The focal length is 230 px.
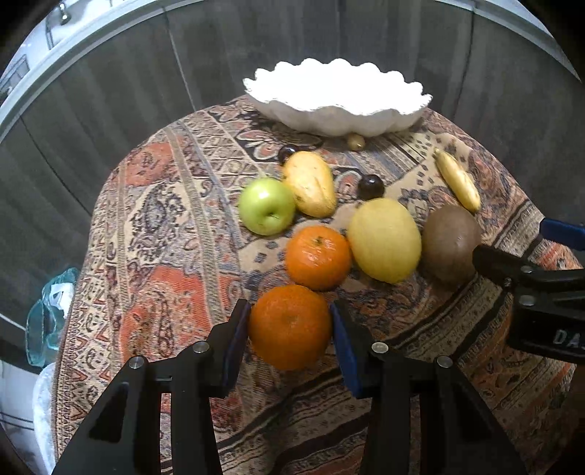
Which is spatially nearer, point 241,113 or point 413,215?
point 413,215

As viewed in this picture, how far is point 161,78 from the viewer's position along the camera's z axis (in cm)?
32.6

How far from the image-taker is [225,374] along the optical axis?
0.216 feet

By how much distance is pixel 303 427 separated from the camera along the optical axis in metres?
0.11

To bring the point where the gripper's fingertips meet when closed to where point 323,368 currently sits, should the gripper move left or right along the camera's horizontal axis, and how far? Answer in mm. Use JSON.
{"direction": "right", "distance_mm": 22}

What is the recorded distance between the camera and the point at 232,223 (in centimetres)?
20.5

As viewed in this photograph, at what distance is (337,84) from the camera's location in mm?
346

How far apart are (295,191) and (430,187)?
0.523 ft

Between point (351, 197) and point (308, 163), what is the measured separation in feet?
0.18

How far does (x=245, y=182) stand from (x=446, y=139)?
0.934 feet

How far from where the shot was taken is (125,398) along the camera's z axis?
0.05 metres

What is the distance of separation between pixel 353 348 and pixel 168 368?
0.229 feet

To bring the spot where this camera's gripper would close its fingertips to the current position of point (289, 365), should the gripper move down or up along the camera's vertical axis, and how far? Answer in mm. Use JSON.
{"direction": "down", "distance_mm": 22}

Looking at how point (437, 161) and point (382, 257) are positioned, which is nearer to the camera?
point (382, 257)

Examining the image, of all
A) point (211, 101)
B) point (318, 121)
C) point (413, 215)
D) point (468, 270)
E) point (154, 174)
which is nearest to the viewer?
point (468, 270)

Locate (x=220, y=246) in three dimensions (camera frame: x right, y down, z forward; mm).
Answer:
(-62, -2, 194)

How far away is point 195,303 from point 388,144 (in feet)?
0.97

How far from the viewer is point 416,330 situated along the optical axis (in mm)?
140

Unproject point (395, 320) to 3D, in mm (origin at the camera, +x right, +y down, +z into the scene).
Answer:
(77, 53, 146)

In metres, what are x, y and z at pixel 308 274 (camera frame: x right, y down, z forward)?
(0.012, 0.018, 0.147)

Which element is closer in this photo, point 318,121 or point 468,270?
point 468,270

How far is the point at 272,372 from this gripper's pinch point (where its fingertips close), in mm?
48

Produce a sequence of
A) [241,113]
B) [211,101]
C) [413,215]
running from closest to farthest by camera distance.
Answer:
1. [413,215]
2. [241,113]
3. [211,101]

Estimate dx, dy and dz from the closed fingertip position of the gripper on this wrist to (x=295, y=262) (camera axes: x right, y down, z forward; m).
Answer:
(0.004, -0.025, 0.018)

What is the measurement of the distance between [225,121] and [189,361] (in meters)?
0.37

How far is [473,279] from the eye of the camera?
6.02 inches

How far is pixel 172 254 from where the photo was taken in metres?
0.19
